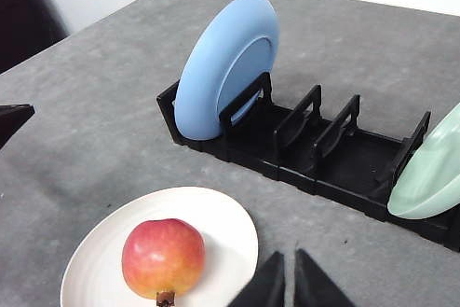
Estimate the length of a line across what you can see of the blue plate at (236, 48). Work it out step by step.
True size ~ 18.3 cm
Edges: (177, 126), (271, 6)
Apparent size = sqrt((271 - 177)**2 + (126 - 6)**2) = 152 px
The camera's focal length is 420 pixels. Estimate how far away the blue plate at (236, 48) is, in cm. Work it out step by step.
Distance = focal length * true size / apparent size = 420 * 18.3 / 152 = 50.6 cm
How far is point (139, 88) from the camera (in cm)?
72.0
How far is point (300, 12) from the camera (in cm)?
84.9
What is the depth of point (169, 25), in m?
0.880
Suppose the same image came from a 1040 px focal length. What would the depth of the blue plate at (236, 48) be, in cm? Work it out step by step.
Distance = focal length * true size / apparent size = 1040 * 18.3 / 152 = 125.2 cm
